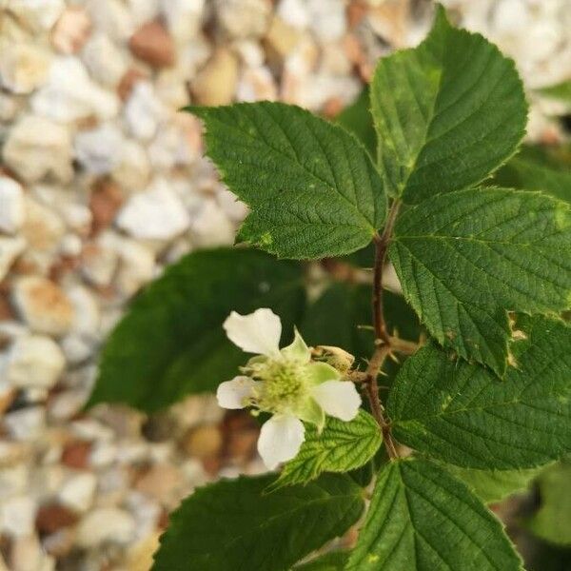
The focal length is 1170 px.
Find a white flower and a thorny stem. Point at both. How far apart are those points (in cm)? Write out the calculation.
White flower: at (283, 384), depth ~ 21.3 cm
Thorny stem: at (382, 331), depth ~ 23.3 cm
Difference in the image plane ~ 2.2 cm
Depth difference = 23.3 - 21.3 = 2.0 cm
Straight-line distance = sqrt(difference in the image plane**2 + depth difference**2) = sqrt(2.2**2 + 2.0**2) = 3.0 cm
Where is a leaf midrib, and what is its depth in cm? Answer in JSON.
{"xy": [306, 169], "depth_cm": 23.1}
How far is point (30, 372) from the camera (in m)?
0.31
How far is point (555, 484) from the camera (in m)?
0.34
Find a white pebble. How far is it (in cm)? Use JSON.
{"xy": [73, 94], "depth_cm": 31.0}
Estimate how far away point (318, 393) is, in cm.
21.0
